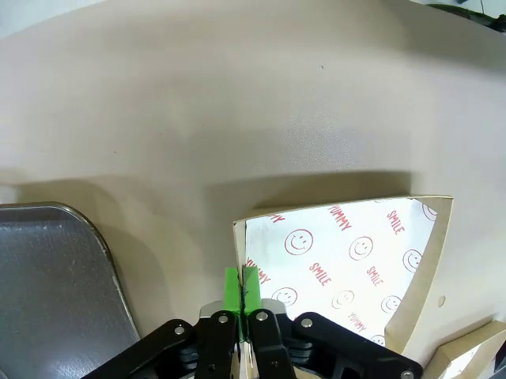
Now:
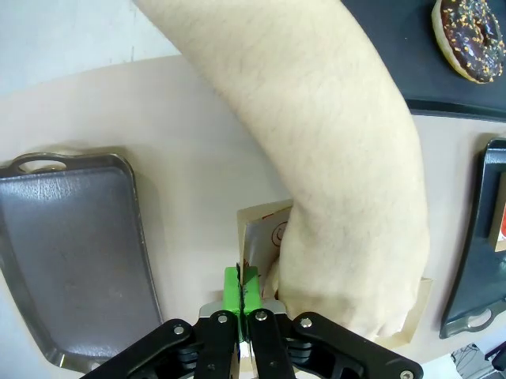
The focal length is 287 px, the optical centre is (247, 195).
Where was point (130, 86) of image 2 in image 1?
[94, 57]
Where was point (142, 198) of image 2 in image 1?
[130, 271]
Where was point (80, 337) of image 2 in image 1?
out of view
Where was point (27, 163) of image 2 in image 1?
out of view
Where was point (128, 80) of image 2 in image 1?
[89, 44]
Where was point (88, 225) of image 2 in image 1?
[48, 306]
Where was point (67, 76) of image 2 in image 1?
out of view
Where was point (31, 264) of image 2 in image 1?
out of view
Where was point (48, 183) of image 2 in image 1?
out of view
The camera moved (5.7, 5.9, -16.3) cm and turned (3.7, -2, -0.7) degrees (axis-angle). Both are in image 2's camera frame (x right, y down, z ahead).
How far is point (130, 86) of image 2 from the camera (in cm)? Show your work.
Same point in image 1: (94, 57)
Lens distortion: too large to triangulate
Estimated depth ~ 30.5 cm
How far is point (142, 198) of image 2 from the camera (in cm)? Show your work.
Same point in image 1: (130, 271)
Lens distortion: too large to triangulate
Estimated depth ~ 34.3 cm
